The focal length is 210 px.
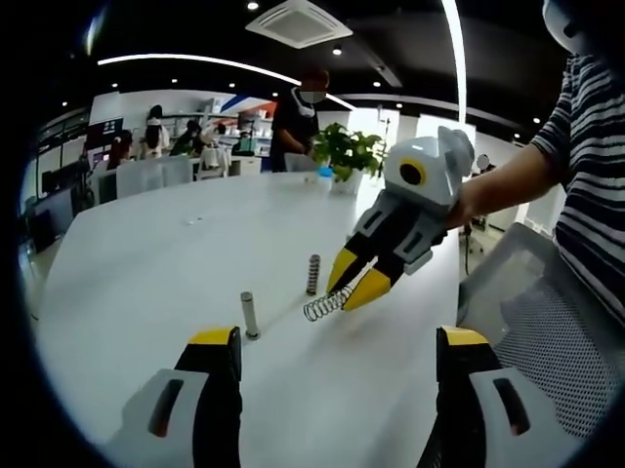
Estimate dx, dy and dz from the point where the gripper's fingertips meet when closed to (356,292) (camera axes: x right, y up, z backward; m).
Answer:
(0.021, 0.013, -0.062)

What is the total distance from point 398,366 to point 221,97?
527.2 centimetres

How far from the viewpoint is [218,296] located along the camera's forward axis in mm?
233

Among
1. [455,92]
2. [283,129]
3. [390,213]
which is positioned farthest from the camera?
[455,92]

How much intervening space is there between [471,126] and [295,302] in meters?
4.44

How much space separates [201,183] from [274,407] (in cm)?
106.9

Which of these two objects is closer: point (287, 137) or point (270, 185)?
point (270, 185)

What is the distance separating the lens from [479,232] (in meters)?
3.14

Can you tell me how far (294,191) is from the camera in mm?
856

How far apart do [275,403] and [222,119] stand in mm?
4975

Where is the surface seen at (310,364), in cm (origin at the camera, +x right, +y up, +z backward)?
(-1.8, -11.9, -17.3)

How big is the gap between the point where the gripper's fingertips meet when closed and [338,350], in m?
0.10

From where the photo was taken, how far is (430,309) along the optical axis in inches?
10.48

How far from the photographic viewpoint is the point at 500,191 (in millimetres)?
203

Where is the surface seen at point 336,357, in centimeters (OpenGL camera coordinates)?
(0.8, -11.8, -18.4)

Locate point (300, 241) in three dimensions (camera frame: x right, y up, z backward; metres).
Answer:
(-0.059, -0.002, -0.422)

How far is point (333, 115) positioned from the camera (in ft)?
14.01

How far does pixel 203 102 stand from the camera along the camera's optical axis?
10.288 ft

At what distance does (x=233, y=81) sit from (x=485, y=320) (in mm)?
5235

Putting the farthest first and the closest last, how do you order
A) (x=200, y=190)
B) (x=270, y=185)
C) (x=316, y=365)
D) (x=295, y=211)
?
1. (x=270, y=185)
2. (x=200, y=190)
3. (x=295, y=211)
4. (x=316, y=365)

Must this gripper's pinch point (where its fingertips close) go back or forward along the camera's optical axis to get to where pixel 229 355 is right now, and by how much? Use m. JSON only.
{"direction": "back", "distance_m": 0.040}

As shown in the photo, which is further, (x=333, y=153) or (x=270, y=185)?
(x=270, y=185)

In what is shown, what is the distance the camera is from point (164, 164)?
0.79 meters

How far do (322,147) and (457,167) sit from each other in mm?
789

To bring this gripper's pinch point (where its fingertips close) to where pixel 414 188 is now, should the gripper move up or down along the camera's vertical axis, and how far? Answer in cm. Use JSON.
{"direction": "up", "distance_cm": 10.7}

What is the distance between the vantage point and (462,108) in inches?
95.36

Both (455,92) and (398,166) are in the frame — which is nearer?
(398,166)
